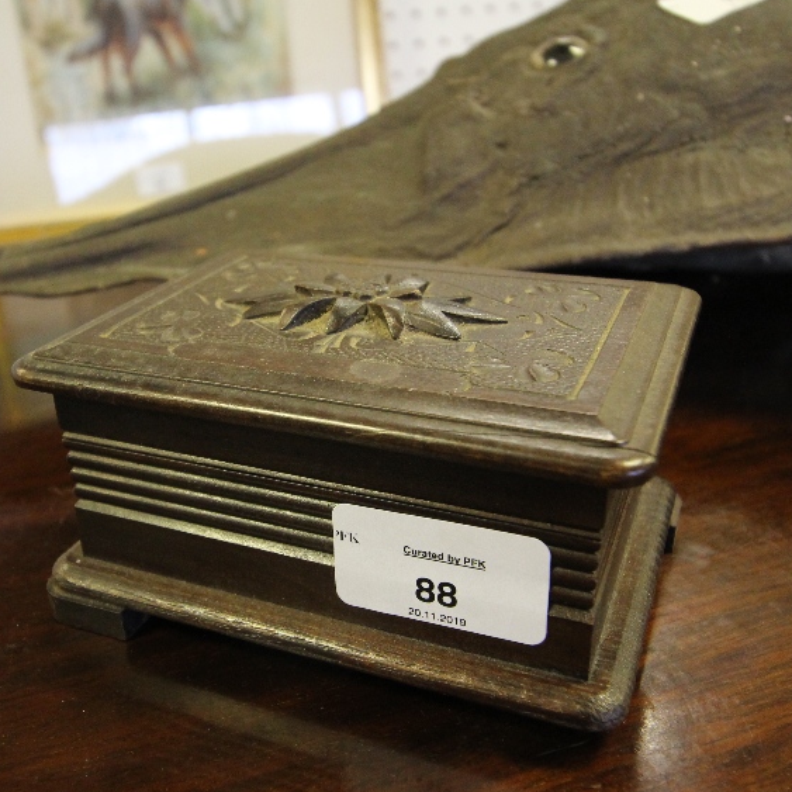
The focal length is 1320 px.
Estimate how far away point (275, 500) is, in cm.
37.3
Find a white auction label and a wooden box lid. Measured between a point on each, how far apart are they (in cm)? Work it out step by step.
White auction label: at (443, 574), depth ≈ 35.7 cm
Wooden box lid: at (397, 362), depth ≈ 36.7 cm
Gap in the image plane ≈ 5.9 cm
Depth gap = 36.7 - 35.7 = 1.0 cm
Straight-line distance = sqrt(gap in the image plane^2 + depth gap^2) = sqrt(5.9^2 + 1.0^2) = 6.0 cm
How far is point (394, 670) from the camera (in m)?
0.367
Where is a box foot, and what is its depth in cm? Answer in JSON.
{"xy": [96, 615], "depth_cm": 41.1}
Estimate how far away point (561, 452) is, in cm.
32.2
